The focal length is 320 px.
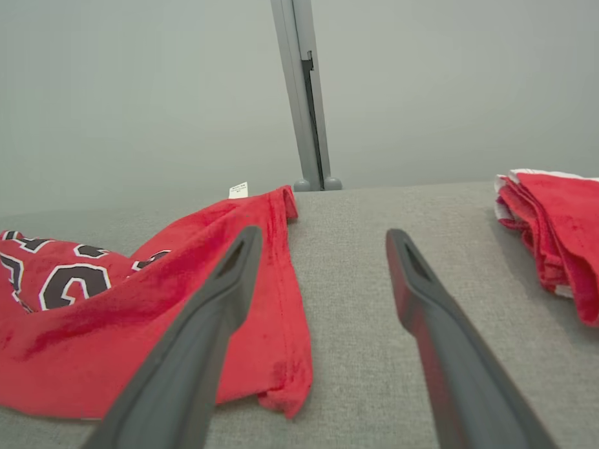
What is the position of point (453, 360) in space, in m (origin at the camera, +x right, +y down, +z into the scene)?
(0.032, 0.028, 0.063)

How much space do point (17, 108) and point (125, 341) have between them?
0.813 meters

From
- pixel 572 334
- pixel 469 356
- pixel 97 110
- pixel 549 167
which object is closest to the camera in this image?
pixel 469 356

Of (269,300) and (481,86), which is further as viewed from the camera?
(481,86)

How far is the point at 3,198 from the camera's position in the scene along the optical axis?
91.8 centimetres

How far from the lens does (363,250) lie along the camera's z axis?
28.4 centimetres

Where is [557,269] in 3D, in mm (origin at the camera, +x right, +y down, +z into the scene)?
(169, 30, 190)

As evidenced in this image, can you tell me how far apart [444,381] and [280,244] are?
23.7 cm

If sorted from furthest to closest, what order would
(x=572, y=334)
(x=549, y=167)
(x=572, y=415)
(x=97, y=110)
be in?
(x=97, y=110), (x=549, y=167), (x=572, y=334), (x=572, y=415)

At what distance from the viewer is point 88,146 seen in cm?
76.6

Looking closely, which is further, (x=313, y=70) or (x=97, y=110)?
(x=97, y=110)

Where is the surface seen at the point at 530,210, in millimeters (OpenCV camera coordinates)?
(171, -11, 217)

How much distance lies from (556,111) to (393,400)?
62.4cm

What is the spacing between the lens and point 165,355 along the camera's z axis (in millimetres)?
65

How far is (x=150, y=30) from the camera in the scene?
1.934ft

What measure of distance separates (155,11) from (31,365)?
0.598 meters

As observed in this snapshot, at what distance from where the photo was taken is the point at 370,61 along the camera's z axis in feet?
1.788

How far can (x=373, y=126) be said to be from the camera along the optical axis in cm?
61.0

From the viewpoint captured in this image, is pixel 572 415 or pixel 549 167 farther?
pixel 549 167

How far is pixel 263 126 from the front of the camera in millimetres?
653

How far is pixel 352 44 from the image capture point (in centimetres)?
53.7

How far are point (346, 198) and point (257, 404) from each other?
255mm

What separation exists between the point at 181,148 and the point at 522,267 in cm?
68.4
